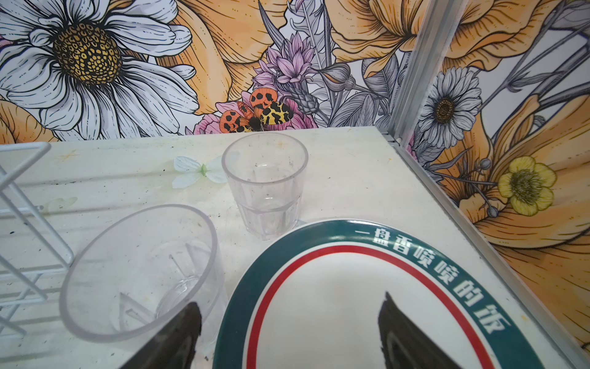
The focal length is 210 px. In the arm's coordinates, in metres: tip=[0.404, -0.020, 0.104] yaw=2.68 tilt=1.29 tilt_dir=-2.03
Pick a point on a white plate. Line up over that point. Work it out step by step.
White plate: pixel (319, 287)
Going straight down, the gripper lands at: (288, 355)
Offset right in the image ≈ 0.028 m
Offset up in the image ≈ 0.044 m
Image right, in the arm's axes = (cos(yaw), sin(yaw)) = (cos(2.68), sin(2.68)) = (-0.895, 0.445)
Image up, in the arm's axes = (-sin(yaw), cos(yaw)) = (-0.445, -0.895)
Move = offset right × image right + offset up × image up = 0.028 × (-0.895, 0.445) + 0.044 × (-0.445, -0.895) = (-0.045, -0.027) m
Target = tip + move = (0.404, -0.020) + (-0.045, -0.027) = (0.359, -0.047) m
Length of the move = √((-0.045)² + (-0.027)²) = 0.052 m
Lined up to begin with (within 0.02 m)? 0.052 ≥ 0.02, so no
